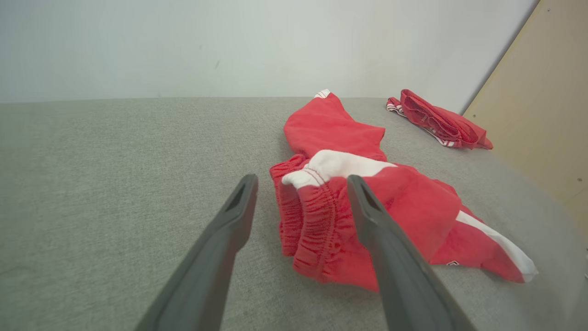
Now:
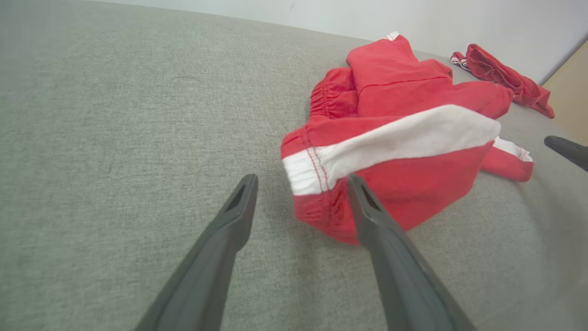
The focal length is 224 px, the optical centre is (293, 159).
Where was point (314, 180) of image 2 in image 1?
moved
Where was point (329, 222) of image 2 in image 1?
moved
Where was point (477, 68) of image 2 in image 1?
[413, 115]
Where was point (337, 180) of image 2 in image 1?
moved
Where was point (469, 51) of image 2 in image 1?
[403, 97]
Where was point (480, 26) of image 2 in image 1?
[409, 60]
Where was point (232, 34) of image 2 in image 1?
[115, 145]
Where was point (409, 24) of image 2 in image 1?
[343, 67]
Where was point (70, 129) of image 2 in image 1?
out of view
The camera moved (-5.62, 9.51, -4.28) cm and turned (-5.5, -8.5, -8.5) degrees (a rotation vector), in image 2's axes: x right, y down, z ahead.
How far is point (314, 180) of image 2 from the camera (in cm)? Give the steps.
Same point in image 1: it moved, so can't triangulate
Estimated depth ≈ 9.9 cm
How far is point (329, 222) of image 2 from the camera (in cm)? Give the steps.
Same point in image 1: it moved, so can't triangulate
Estimated depth ≈ 10.9 cm
